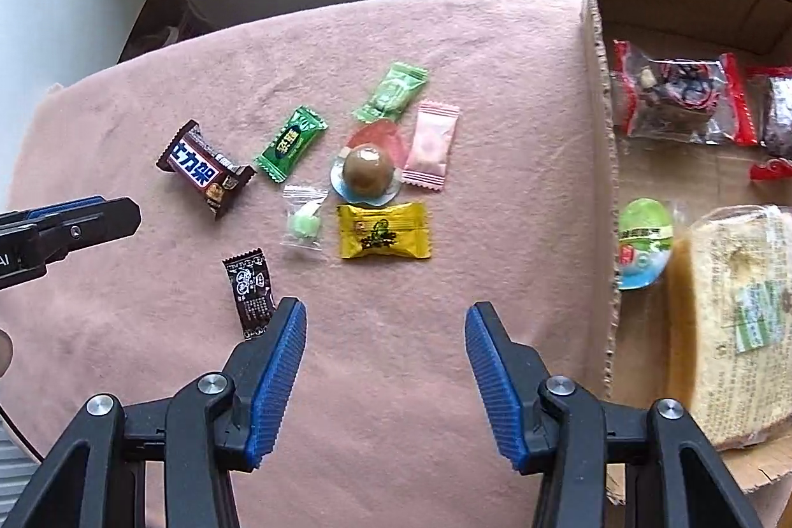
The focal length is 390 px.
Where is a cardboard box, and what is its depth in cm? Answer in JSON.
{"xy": [675, 4], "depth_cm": 16.7}
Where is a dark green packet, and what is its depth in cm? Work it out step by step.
Position in the image: (278, 158)
Edges: (266, 173), (316, 113)
Apparent span = sqrt((316 - 266)**2 + (173 - 113)**2) = 78 px
True span ~ 4.8 cm
Distance = focal length * true span / apparent span = 390 * 4.8 / 78 = 24.0 cm
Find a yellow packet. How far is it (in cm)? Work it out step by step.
Position in the image: (392, 230)
Edges: (339, 232), (428, 230)
Apparent span = sqrt((428 - 339)**2 + (232 - 230)**2) = 89 px
True span ~ 4.7 cm
Distance = focal length * true span / apparent span = 390 * 4.7 / 89 = 20.6 cm
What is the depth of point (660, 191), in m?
0.169
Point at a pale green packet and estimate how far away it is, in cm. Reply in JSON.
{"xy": [403, 78], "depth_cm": 22.4}
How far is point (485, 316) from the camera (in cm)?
10.6
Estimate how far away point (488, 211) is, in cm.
19.6
